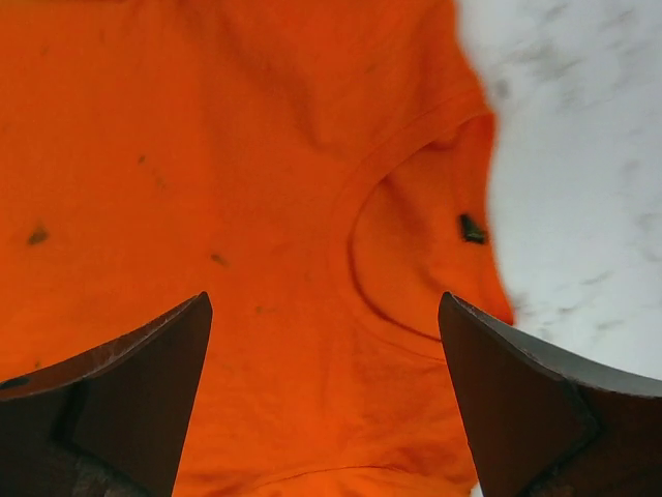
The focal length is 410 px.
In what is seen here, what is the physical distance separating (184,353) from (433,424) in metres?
0.233

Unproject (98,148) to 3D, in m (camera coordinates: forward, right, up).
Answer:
(0.294, -0.169, 0.074)

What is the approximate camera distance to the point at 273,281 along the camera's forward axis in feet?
0.965

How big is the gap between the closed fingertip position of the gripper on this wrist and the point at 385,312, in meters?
0.141

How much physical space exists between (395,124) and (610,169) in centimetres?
13.4

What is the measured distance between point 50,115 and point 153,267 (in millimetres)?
135

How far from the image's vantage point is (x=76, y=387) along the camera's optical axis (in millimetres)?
71

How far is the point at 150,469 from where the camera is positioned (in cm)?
9.9

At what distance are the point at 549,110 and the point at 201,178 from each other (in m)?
0.231

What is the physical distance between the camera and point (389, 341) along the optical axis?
0.938 feet

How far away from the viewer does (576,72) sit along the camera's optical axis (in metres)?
0.237

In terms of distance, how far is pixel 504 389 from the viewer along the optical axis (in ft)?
0.313

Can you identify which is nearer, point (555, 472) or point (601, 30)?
point (555, 472)

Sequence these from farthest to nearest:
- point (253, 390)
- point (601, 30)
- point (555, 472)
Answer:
1. point (253, 390)
2. point (601, 30)
3. point (555, 472)

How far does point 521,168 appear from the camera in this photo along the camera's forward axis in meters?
0.253

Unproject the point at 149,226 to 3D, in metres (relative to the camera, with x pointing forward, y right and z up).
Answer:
(0.298, -0.133, 0.017)

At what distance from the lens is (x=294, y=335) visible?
11.76 inches

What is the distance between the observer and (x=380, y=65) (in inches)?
9.84

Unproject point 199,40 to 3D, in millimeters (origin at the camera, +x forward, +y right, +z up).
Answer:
(266, -86, 138)

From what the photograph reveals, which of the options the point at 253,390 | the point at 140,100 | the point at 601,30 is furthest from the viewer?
the point at 253,390

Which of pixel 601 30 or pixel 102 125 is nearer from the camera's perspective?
pixel 601 30

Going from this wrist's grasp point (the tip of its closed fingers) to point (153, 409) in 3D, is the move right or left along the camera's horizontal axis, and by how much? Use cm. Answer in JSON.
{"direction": "left", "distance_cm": 4.2}

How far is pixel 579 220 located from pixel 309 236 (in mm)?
175

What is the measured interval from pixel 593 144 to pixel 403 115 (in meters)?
0.116

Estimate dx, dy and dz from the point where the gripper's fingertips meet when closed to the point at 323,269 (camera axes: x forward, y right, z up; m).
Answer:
(0.136, -0.002, 0.007)

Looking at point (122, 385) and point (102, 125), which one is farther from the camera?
point (102, 125)

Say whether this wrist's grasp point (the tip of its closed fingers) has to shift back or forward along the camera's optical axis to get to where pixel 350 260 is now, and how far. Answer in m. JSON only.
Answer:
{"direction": "forward", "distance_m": 0.130}
